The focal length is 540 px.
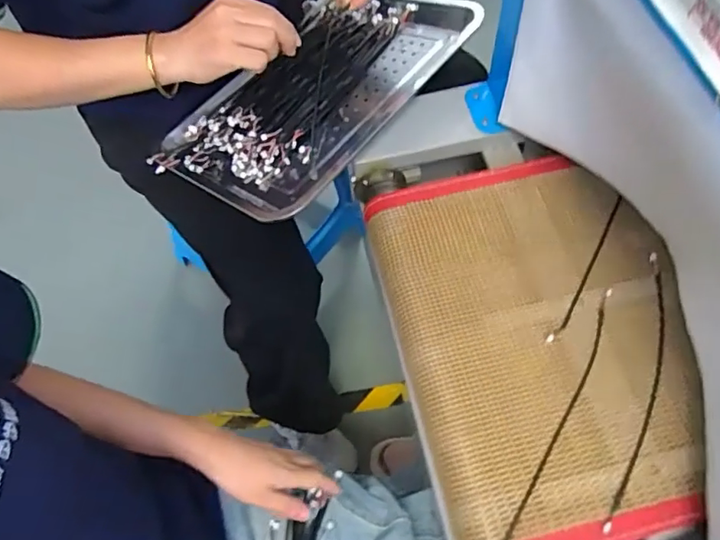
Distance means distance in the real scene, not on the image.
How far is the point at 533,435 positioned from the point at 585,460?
0.047 m

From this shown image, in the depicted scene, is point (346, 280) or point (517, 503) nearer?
point (517, 503)

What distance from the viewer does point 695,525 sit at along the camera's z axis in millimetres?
440

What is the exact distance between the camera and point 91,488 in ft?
1.113

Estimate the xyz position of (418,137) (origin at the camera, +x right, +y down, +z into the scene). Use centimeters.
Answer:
(7.0, -15.8, 63.2)

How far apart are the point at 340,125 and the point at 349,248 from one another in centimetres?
60.8

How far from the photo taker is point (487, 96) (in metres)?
0.642

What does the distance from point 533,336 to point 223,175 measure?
0.422m

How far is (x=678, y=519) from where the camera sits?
0.442 metres

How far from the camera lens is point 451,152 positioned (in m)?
0.640

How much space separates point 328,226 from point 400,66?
1.702 feet

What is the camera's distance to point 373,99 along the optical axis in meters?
0.671

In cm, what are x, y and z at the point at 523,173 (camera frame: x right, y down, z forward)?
(18.7, -11.1, 60.7)

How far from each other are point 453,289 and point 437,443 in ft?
0.510

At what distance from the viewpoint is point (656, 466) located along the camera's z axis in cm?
46.3

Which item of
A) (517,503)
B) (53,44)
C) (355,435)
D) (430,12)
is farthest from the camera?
(355,435)

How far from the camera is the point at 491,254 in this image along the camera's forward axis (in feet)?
1.868

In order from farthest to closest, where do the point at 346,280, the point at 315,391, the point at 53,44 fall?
the point at 346,280 > the point at 315,391 > the point at 53,44

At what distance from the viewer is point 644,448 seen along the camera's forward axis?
47.0 centimetres

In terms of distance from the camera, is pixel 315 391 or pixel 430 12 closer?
pixel 430 12

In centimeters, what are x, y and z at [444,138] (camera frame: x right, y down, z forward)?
(10.1, -15.7, 63.3)

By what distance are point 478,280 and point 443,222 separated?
0.078 m

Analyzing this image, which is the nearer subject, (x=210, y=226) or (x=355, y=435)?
(x=210, y=226)
